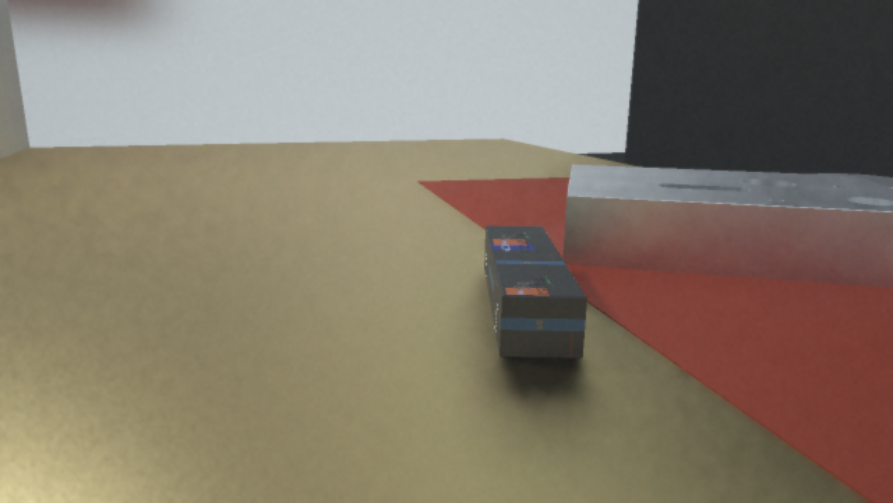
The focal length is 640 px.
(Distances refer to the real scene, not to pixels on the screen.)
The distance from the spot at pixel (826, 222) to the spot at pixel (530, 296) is 21.0 centimeters.
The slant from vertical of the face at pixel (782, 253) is 0°.
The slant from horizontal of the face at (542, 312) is 90°.
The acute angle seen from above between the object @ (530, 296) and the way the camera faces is 0°.
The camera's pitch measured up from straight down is 75°.
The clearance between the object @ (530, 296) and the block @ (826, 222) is 1.9 centimeters.
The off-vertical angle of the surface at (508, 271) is 90°.
